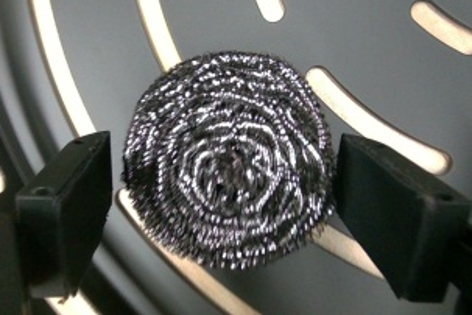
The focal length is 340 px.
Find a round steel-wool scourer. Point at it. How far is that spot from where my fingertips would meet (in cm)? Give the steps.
Where the fingertips would meet: pixel (216, 153), depth ≈ 11.2 cm
Round steel-wool scourer: pixel (228, 155), depth ≈ 7.2 cm
Ahead = object depth − fingertip depth = 7.2 − 11.2 = -4.0 cm
Right of the fingertips ≈ -0.1 cm
Down from the fingertips ≈ -0.3 cm
Total distance = √(ahead² + right² + down²) = √((-4.0)² + (-0.1)² + (-0.3)²) = 4.0 cm
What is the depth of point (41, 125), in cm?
12.6
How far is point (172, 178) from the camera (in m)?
0.08
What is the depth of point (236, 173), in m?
0.07
